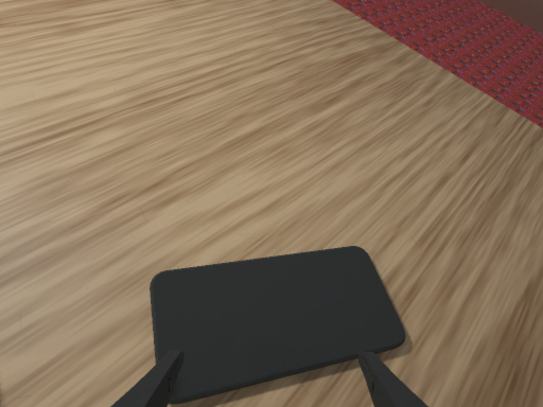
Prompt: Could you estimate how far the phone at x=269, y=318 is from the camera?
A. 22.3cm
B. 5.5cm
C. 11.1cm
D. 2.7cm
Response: A.

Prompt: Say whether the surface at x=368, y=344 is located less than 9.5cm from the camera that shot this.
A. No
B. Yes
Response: A.

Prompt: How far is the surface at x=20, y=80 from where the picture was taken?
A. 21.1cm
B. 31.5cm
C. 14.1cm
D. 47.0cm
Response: B.

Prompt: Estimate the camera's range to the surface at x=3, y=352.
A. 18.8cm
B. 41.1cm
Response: A.

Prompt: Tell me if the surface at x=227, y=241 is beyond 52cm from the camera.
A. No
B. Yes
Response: A.

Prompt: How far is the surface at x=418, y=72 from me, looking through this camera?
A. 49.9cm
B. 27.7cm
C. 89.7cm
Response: A.

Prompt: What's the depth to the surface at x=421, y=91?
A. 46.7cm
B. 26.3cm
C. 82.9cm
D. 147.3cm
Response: A.

